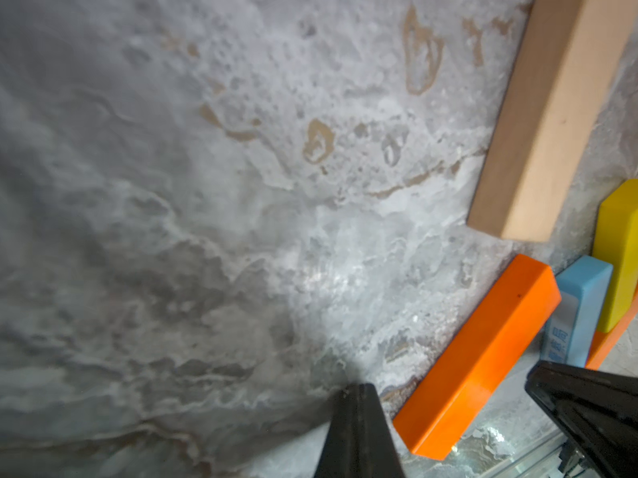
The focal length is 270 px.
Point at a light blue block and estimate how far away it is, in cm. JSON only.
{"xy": [583, 279], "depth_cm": 13.7}
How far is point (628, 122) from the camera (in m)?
0.127
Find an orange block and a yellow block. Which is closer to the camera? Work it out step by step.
Orange block: at (488, 345), depth ≈ 10.7 cm
Yellow block: at (629, 208), depth ≈ 13.3 cm
Depths: 10.7 < 13.3
Closer: orange block
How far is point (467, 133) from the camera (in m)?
0.081
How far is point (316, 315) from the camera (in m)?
0.076
